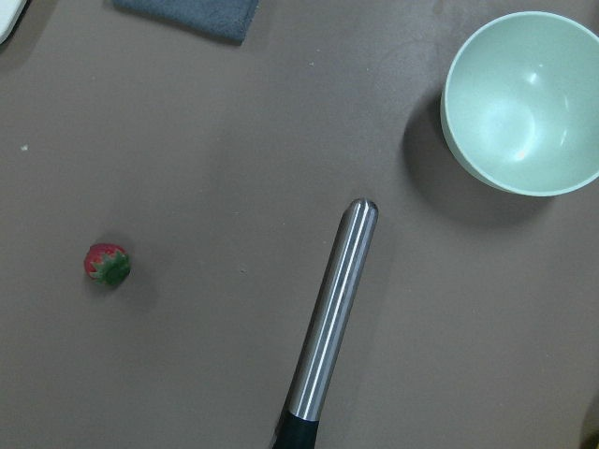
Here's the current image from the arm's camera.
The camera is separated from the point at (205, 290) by 13.7 in.
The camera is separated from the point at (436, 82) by 14.2 in.
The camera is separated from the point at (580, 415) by 13.6 in.
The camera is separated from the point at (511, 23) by 12.4 in.
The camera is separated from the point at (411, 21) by 14.4 in.
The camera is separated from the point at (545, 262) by 13.9 in.
